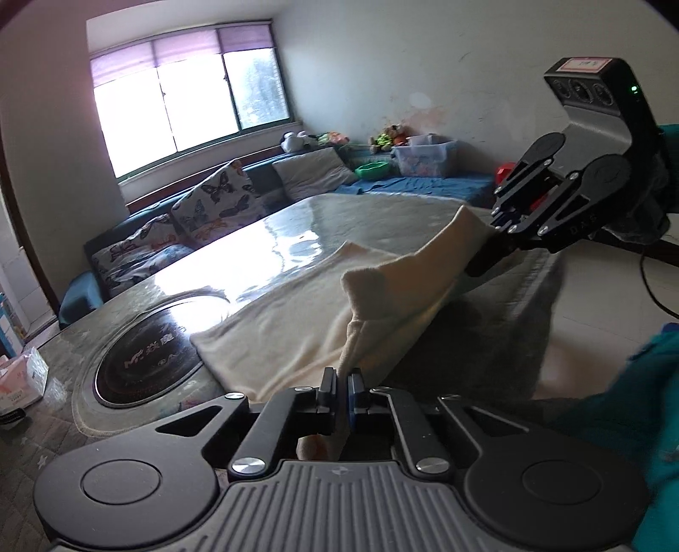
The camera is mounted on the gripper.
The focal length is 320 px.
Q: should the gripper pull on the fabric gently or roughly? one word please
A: gently
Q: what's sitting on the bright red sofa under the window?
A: the sofa is blue, with patterned cushions on it
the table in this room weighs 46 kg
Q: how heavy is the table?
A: the table weighs 46 kg.
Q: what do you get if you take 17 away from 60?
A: you get 43
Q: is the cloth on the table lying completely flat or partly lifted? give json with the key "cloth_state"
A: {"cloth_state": "partly lifted"}
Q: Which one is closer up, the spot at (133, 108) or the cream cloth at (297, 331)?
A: The cream cloth at (297, 331).
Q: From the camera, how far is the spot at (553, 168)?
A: 0.19 m.
